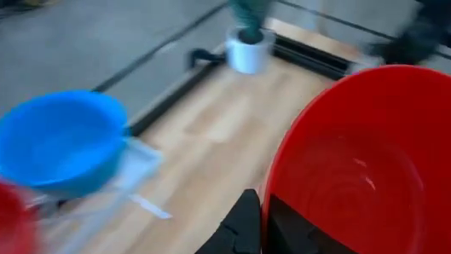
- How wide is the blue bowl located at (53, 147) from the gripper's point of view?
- Around 11.7 centimeters.
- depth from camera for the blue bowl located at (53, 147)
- Around 30.0 centimeters.
